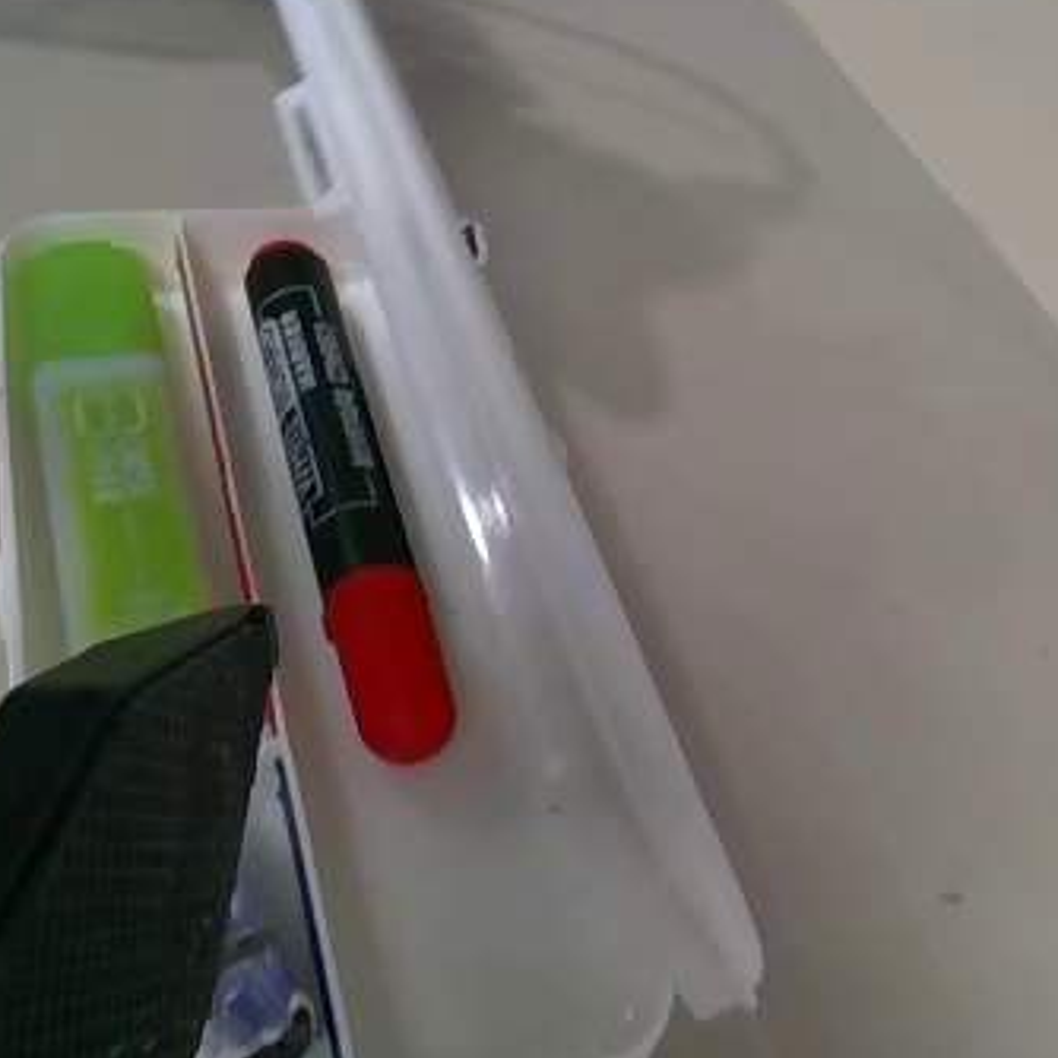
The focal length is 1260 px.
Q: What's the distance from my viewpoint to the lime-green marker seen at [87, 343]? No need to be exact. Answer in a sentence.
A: It's about 24cm away.
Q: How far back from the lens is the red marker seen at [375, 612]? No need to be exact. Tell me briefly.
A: 21cm from the camera.
